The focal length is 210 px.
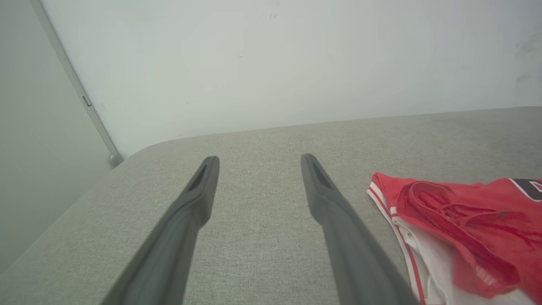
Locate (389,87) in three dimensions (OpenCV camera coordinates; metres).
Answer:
(0.359, -0.177, 0.627)

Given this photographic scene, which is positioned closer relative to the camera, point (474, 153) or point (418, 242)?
point (418, 242)

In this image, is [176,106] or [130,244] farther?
[176,106]

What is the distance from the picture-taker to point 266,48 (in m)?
0.592

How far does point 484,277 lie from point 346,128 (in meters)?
0.335

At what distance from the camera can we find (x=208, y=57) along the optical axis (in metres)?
0.613

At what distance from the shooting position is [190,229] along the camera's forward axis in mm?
74

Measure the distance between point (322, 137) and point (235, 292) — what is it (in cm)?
30.9

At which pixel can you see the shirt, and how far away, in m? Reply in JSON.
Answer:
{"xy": [457, 212], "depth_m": 0.179}

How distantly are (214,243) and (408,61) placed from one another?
0.683 meters

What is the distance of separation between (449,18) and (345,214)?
0.745 metres

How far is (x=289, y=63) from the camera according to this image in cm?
60.7

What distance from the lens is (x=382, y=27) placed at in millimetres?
552

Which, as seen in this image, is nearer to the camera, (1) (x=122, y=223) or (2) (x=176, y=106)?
(1) (x=122, y=223)

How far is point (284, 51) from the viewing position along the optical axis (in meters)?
0.593

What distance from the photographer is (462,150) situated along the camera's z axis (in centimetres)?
32.1

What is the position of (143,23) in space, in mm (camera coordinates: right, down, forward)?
(-370, -350, 575)

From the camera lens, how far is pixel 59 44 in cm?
60.4
